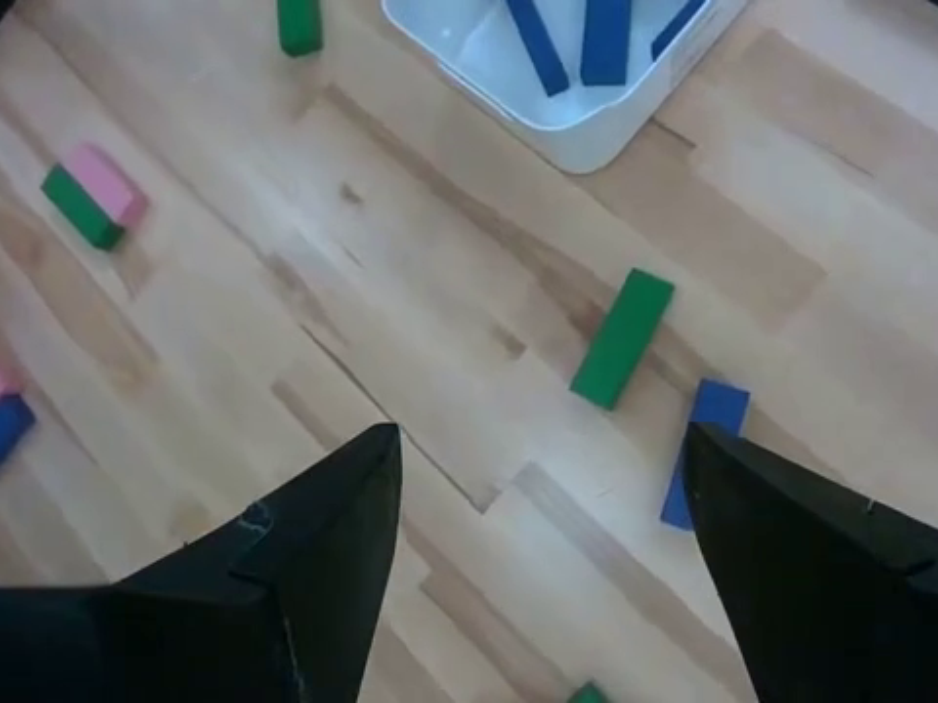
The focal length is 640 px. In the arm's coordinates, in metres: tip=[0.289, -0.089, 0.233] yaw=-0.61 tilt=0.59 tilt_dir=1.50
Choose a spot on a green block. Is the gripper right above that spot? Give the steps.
Green block: at (620, 336)
Going straight down, the gripper lands at: (667, 443)
Error right in the image ~ -0.021 m
Error up in the image ~ 0.055 m
Image right, in the arm's axes = (cos(yaw), sin(yaw)) = (cos(-0.61), sin(-0.61)) = (0.820, -0.573)
Image up, in the arm's axes = (-sin(yaw), cos(yaw)) = (0.573, 0.820)
Move = error right * image right + error up * image up = -0.021 * (0.820, -0.573) + 0.055 * (0.573, 0.820) = (0.014, 0.057) m
Target = tip + move = (0.289, -0.089) + (0.014, 0.057) = (0.303, -0.032) m
Length of the move = sqrt(0.014**2 + 0.057**2) = 0.059 m
Lined up (within 0.02 m)? 0.059 >= 0.02, so no
